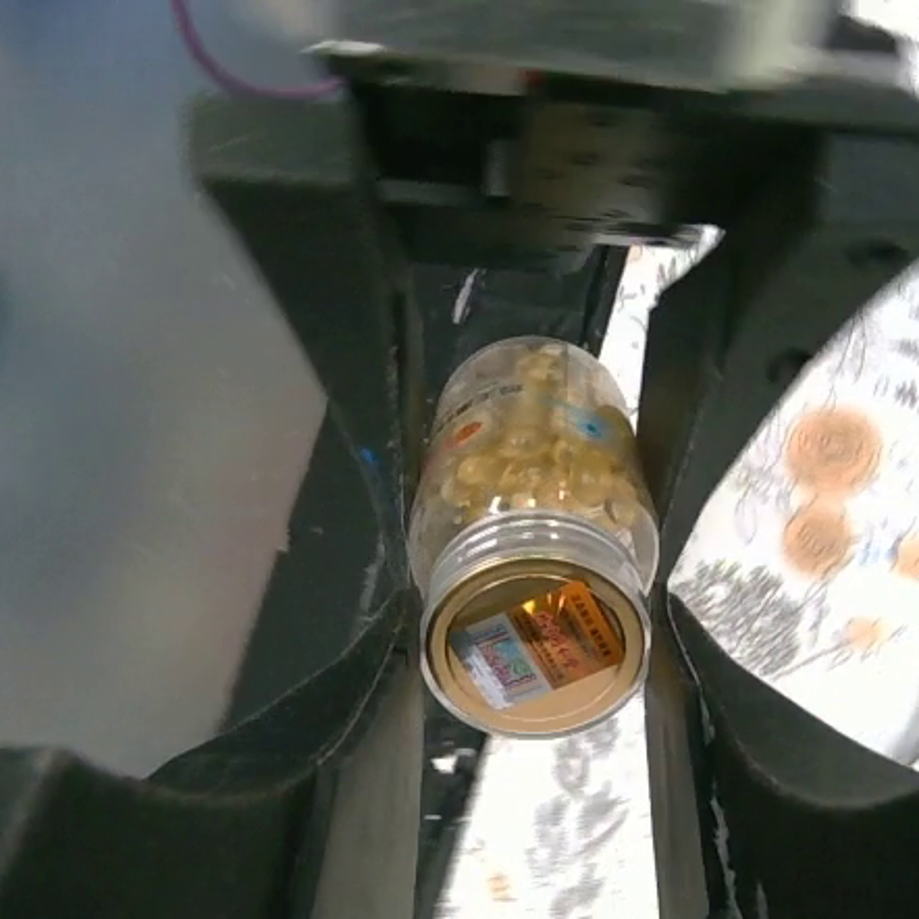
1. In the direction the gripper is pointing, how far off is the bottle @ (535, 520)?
about 0.3in
